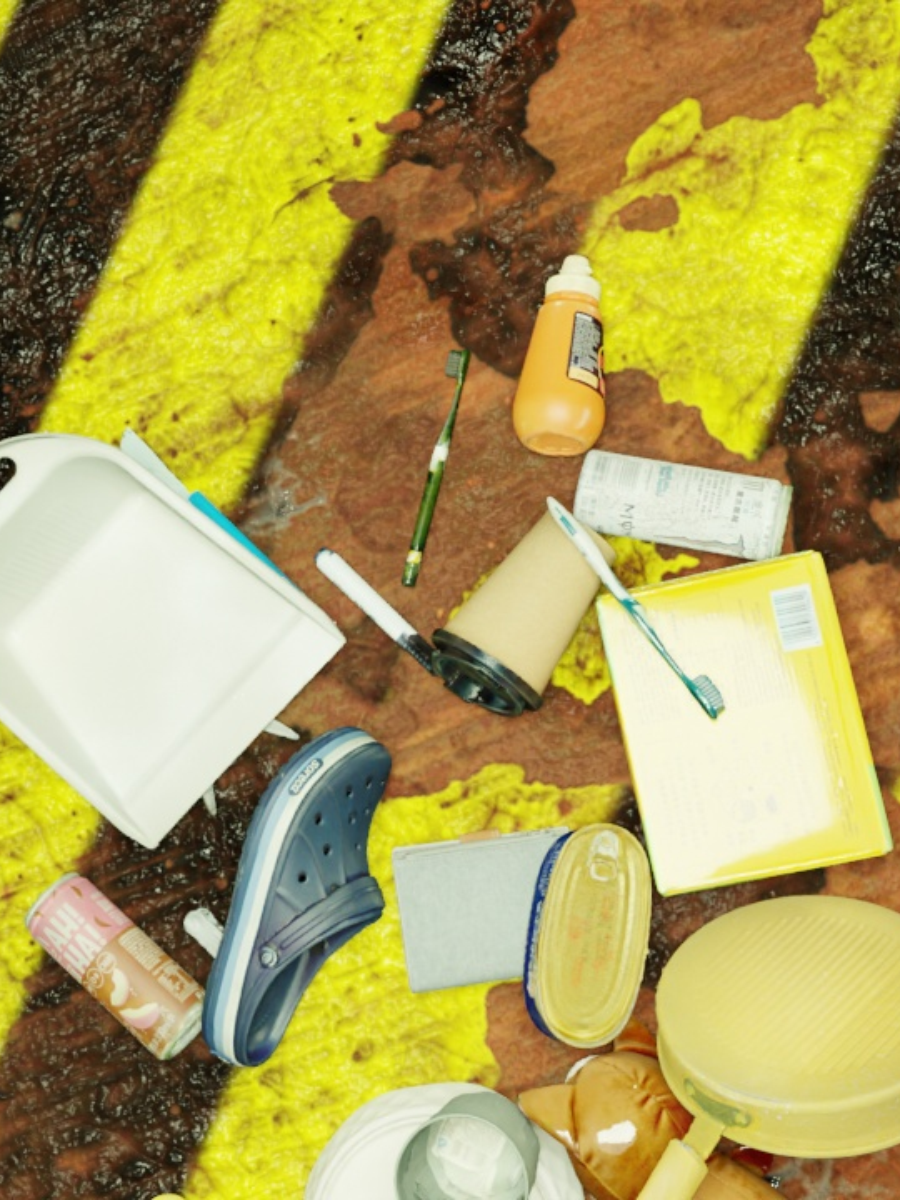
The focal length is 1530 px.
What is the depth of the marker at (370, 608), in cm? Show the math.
Edges: (318, 551), (437, 668)
True span parallel to the image plane: about 12.4 cm
Span in pixels = sqrt((437 - 318)^2 + (668 - 551)^2) = 167 px
Depth = focal length * true span / span in pixels = 1530 * 12.4 / 167 = 113.6 cm
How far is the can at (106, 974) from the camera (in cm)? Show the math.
Edges: (44, 892), (195, 1038)
True span parallel to the image plane: about 15.4 cm
Span in pixels = sqrt((195 - 44)^2 + (1038 - 892)^2) = 210 px
Depth = focal length * true span / span in pixels = 1530 * 15.4 / 210 = 112.2 cm
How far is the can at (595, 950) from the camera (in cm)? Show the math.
Edges: (603, 822), (574, 1047)
True span parallel to the image plane: about 15.4 cm
Span in pixels = sqrt((603 - 574)^2 + (1047 - 822)^2) = 227 px
Depth = focal length * true span / span in pixels = 1530 * 15.4 / 227 = 103.8 cm
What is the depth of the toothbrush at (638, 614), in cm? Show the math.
Edges: (547, 499), (722, 713)
True span parallel to the image plane: about 18.7 cm
Span in pixels = sqrt((722 - 547)^2 + (713 - 499)^2) = 276 px
Depth = focal length * true span / span in pixels = 1530 * 18.7 / 276 = 103.7 cm
